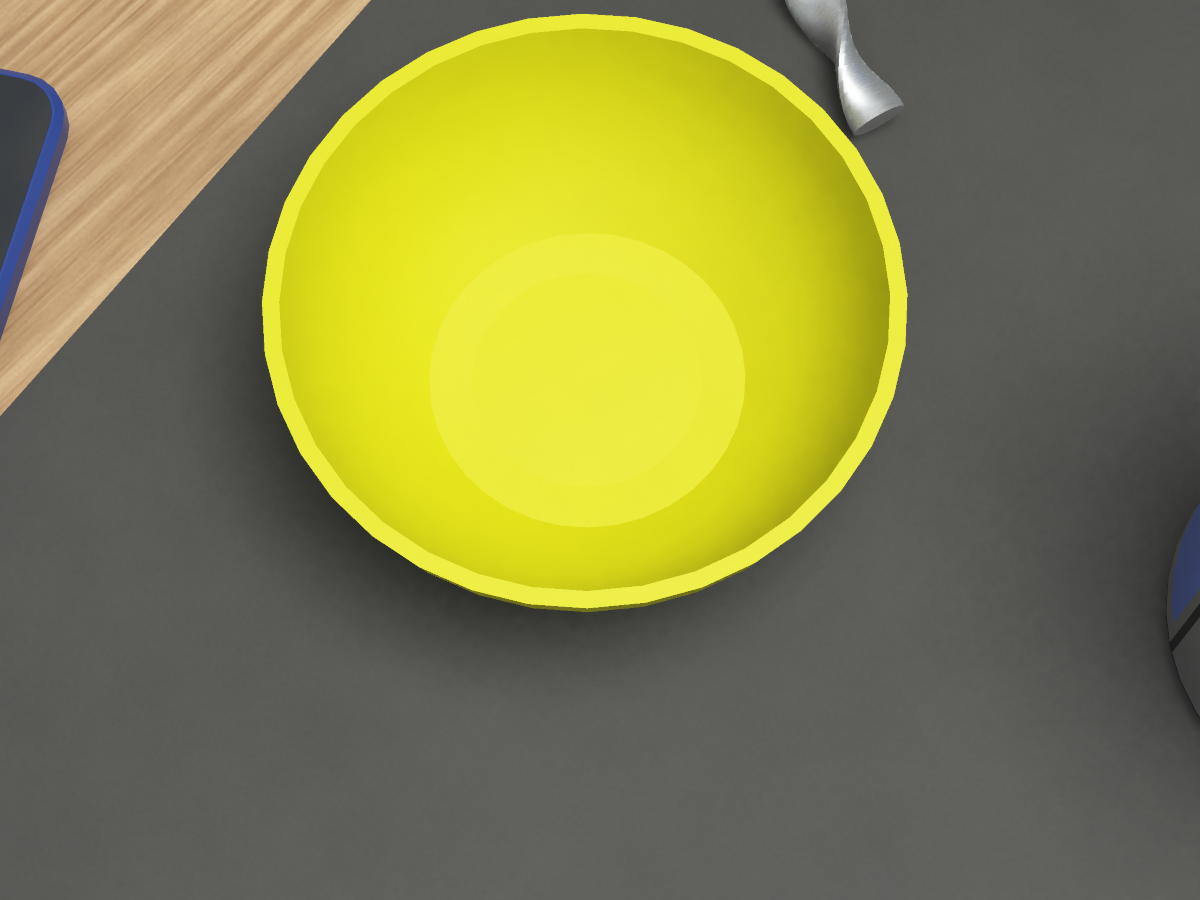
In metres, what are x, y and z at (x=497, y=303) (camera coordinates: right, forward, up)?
(-0.020, 0.477, 0.028)

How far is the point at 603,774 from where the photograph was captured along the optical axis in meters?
0.450

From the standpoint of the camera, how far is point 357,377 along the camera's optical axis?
459mm

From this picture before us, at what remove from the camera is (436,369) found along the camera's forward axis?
47.2 centimetres

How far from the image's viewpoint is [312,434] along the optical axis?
42.9cm

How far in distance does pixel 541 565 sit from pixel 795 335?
0.214ft

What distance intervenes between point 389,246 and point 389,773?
98 millimetres

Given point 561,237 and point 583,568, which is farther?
point 561,237

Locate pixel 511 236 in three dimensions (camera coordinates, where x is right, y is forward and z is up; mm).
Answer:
(-17, 479, 41)

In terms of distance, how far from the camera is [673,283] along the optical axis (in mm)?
478

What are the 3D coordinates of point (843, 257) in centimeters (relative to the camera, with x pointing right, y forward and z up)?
(4.4, 45.4, 3.5)

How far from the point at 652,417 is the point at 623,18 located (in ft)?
0.243

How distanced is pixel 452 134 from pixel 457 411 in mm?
52

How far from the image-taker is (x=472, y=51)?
45.3 centimetres

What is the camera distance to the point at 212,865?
0.445m

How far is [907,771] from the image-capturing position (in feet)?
1.475

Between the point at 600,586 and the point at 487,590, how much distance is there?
0.089ft

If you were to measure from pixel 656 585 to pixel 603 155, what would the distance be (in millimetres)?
98

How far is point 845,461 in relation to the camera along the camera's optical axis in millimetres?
425
